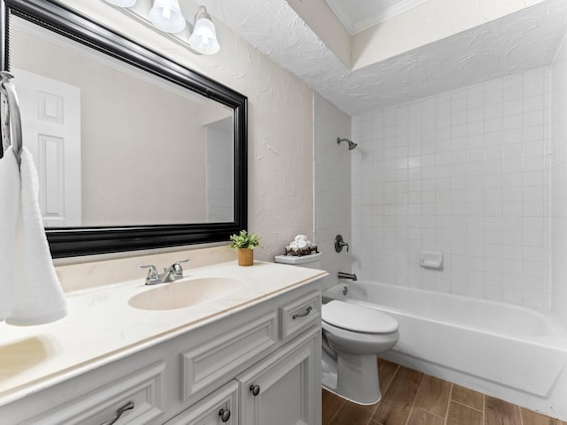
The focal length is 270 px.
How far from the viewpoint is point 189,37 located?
123cm

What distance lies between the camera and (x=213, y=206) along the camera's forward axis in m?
1.37

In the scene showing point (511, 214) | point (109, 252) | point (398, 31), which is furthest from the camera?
point (511, 214)

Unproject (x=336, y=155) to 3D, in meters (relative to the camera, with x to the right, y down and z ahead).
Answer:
(0.49, -0.54, 2.53)

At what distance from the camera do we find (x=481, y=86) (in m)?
2.20

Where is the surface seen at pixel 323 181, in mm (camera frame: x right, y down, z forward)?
(341, -268, 2329)

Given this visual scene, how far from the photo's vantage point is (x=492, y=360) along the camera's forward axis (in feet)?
5.42

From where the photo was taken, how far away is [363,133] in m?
2.79

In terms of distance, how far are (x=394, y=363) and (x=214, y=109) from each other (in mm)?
2091

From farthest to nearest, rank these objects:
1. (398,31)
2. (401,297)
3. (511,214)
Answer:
1. (401,297)
2. (511,214)
3. (398,31)

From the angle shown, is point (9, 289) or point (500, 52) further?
point (500, 52)

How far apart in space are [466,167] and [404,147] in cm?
54

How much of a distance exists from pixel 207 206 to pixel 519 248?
230cm

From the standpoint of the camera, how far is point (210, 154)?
1.35 m

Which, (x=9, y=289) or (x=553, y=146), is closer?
(x=9, y=289)

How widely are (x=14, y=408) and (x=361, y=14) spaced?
233cm

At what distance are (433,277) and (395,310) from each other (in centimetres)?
67

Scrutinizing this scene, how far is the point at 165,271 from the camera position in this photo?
1.05 metres

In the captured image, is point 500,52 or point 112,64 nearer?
point 112,64

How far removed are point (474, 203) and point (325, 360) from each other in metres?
1.73

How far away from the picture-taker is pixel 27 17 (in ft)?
2.61

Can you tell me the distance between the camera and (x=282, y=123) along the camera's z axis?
6.05 feet

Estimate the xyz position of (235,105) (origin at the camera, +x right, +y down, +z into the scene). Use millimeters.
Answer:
(-269, -598, 1470)
